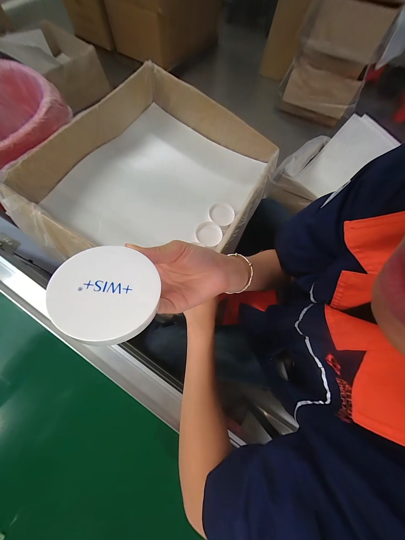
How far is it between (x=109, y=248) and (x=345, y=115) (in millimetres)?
2312

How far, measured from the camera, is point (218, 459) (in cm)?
24.0

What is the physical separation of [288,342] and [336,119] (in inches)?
90.27

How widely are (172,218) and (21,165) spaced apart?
347 millimetres

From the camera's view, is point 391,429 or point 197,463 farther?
point 197,463

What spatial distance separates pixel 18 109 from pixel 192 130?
938mm

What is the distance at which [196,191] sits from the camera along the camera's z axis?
608 millimetres

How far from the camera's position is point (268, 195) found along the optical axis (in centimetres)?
87.1

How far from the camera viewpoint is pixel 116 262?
0.152 meters

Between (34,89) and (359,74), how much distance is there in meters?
2.121

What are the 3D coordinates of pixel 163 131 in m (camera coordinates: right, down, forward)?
(-0.128, -0.452, 0.614)

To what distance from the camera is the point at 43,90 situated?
777 mm

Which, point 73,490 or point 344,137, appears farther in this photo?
point 344,137

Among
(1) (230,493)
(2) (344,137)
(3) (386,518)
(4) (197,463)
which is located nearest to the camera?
(3) (386,518)

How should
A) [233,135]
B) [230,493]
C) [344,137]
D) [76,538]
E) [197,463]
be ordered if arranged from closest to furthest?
1. [230,493]
2. [197,463]
3. [76,538]
4. [233,135]
5. [344,137]

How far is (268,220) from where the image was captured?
775mm

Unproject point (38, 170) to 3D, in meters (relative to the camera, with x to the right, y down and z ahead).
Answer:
(-0.375, -0.229, 0.432)

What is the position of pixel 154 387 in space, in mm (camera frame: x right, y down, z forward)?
(-84, 208, 333)

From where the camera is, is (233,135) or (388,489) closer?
(388,489)

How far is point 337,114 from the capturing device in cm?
165.9

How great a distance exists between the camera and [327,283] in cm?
28.0

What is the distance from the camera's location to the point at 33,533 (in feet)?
1.177

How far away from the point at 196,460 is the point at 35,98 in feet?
4.622
